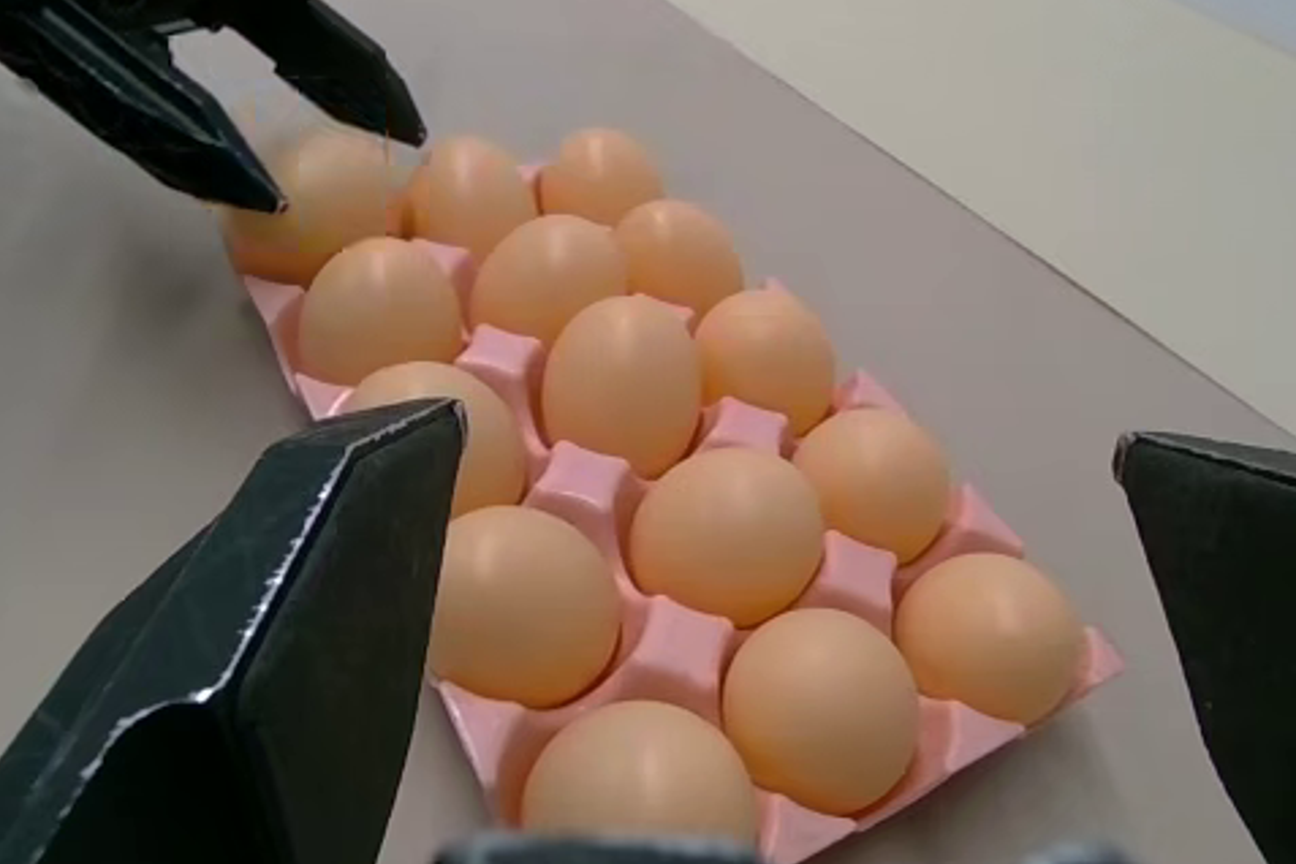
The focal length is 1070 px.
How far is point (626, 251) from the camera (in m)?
0.308
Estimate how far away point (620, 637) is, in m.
0.222
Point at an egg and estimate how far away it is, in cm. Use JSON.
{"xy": [821, 710], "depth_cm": 20.3}
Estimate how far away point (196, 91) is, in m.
0.264
